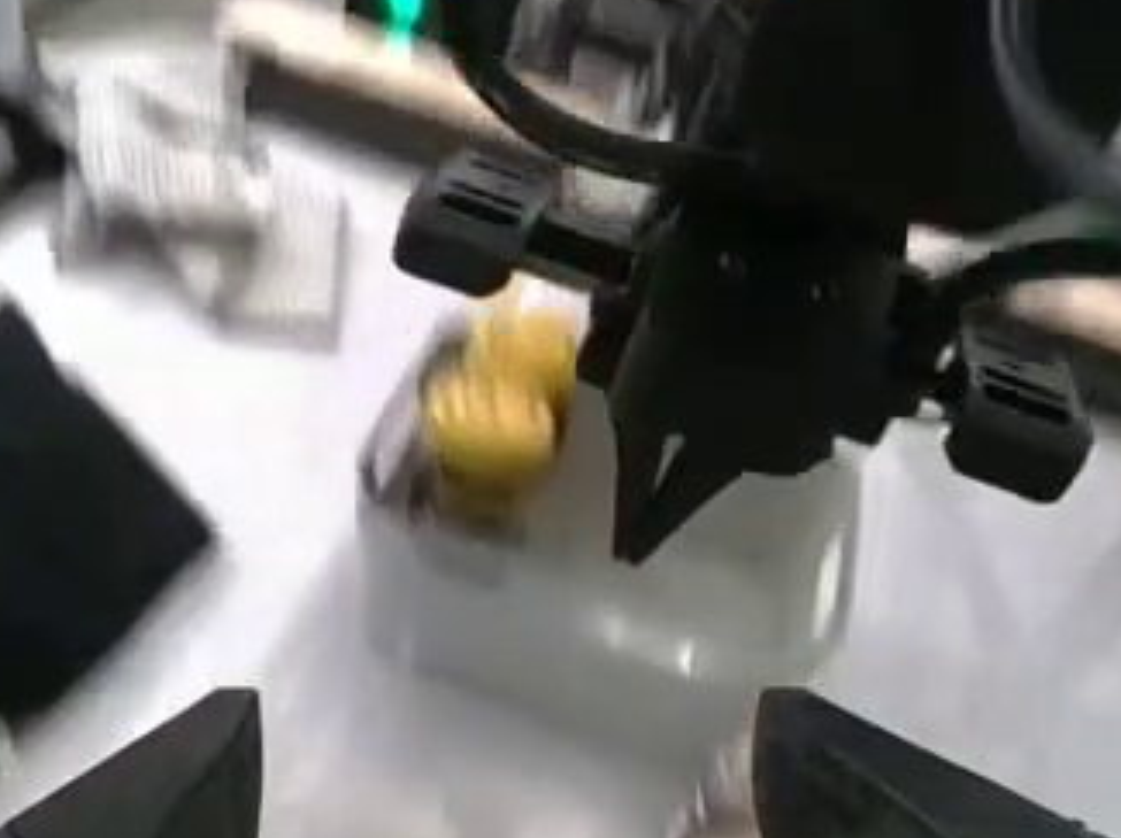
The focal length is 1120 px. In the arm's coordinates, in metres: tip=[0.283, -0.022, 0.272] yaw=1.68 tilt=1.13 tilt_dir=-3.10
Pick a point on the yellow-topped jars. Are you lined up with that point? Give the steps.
Yellow-topped jars: pixel (498, 405)
Going straight down, the gripper lands: below the image
Error right in the image ≈ 0.044 m
Error up in the image ≈ 0.270 m
Image right, in the arm's axes = (cos(yaw), sin(yaw)) = (cos(1.68), sin(1.68)) = (-0.109, 0.994)
Image up, in the arm's axes = (-sin(yaw), cos(yaw)) = (-0.994, -0.109)
Move = error right · image right + error up · image up = 0.044 · (-0.109, 0.994) + 0.270 · (-0.994, -0.109) = (-0.273, 0.014) m
Target = tip + move = (0.283, -0.022) + (-0.273, 0.014) = (0.010, -0.008) m
Length of the move = √((-0.273)² + 0.014²) = 0.273 m
Lined up (within 0.02 m)? 0.273 ≥ 0.02, so no
